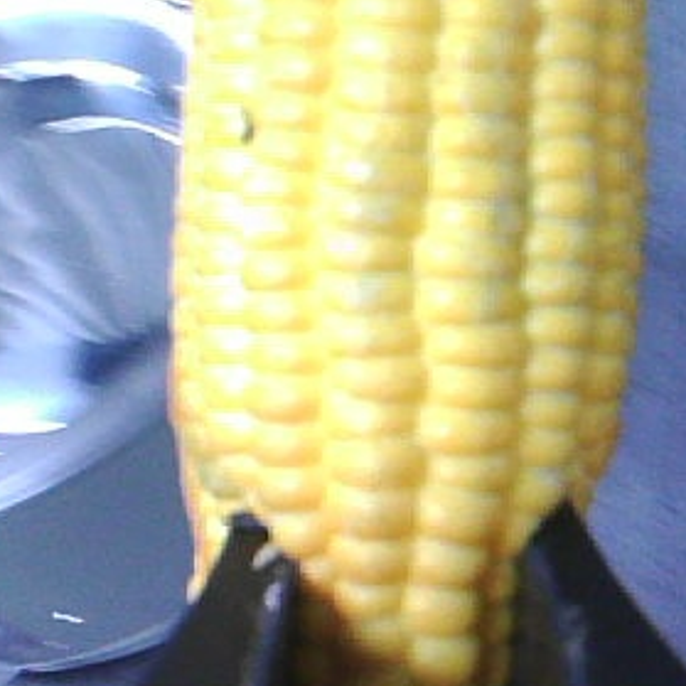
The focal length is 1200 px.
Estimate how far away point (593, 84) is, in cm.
10.8
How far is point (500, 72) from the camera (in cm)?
10.3
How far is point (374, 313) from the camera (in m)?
0.101
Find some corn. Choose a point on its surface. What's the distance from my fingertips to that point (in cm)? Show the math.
Where the fingertips would meet: pixel (378, 591), depth ≈ 11.7 cm
Corn: pixel (414, 148), depth ≈ 10.2 cm
Forward = object depth - fingertip depth = 10.2 - 11.7 = -1.5 cm
Right of the fingertips ≈ 0.3 cm
Down from the fingertips ≈ -4.2 cm
Total distance = sqrt(forward^2 + right^2 + down^2) = sqrt((-1.5)^2 + 0.3^2 + (-4.2)^2) = 4.5 cm
